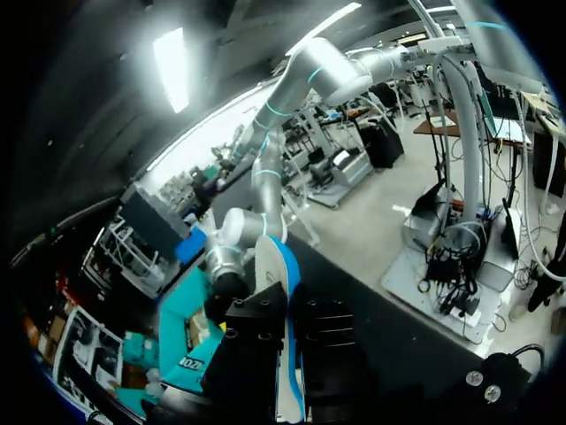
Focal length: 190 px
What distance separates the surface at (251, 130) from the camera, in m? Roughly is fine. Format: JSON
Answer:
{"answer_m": 0.5}
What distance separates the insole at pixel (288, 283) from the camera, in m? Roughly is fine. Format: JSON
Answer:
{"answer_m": 0.1}
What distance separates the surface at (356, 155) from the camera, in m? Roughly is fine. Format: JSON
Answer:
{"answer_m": 2.0}
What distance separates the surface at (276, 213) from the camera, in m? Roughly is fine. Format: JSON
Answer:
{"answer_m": 0.5}
